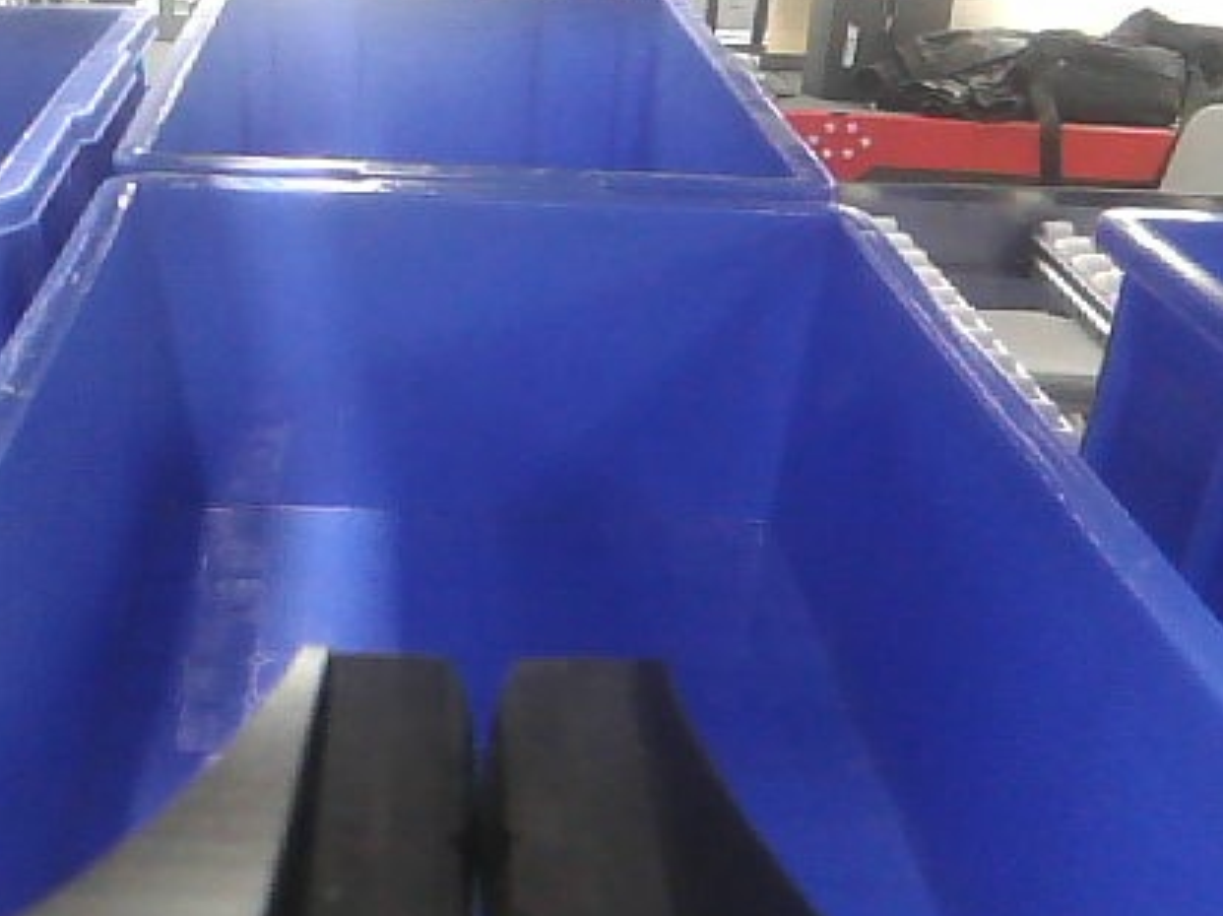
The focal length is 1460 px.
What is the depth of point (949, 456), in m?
0.521
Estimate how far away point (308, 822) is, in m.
0.096
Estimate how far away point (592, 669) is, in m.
0.125
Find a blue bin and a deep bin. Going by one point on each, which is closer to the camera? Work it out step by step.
Blue bin: pixel (409, 78), depth ~ 109.6 cm
Deep bin: pixel (488, 429), depth ~ 69.9 cm
Depths: 69.9 < 109.6
Closer to the camera: deep bin
